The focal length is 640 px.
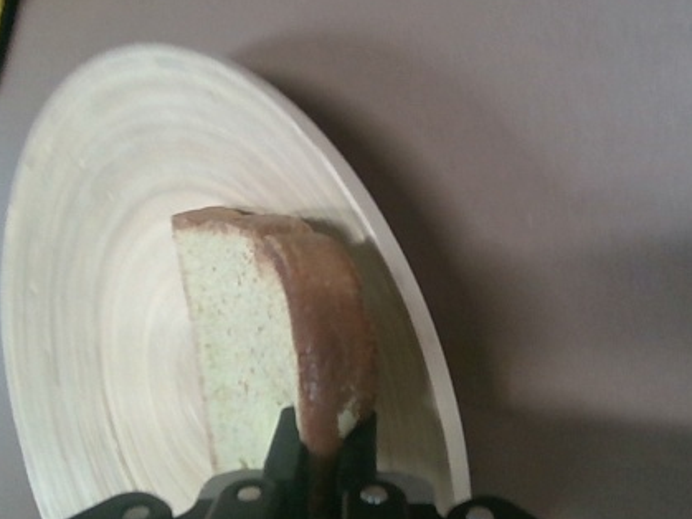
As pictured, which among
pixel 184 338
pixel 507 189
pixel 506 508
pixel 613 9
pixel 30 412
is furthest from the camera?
pixel 30 412

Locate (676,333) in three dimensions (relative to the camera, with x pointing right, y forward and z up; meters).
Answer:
(0.090, 0.171, -0.020)

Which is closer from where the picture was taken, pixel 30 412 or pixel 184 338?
pixel 184 338

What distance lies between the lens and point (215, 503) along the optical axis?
0.121 m

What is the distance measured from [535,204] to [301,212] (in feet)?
0.259

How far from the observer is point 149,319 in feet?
1.076

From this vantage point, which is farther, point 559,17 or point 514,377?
point 514,377

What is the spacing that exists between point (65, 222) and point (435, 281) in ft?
0.694

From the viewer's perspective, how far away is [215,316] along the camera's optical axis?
0.217 metres

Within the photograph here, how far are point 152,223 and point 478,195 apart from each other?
0.555 feet

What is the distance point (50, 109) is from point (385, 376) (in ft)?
0.683

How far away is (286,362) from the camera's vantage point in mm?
178

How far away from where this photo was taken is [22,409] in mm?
377

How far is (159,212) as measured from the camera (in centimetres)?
30.2

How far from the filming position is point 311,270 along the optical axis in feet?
0.550

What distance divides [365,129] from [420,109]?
26mm

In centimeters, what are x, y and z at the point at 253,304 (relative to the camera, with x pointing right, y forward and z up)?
(-2.7, 19.2, -1.3)

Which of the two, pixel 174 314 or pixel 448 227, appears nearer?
pixel 448 227

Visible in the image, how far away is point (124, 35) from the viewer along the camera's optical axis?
13.07 inches

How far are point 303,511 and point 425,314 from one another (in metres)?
0.076

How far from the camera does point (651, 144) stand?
6.59 inches

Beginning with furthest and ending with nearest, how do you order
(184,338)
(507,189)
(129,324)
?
(129,324) → (184,338) → (507,189)

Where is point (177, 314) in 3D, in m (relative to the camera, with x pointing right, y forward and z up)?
(-0.080, 0.312, -0.026)
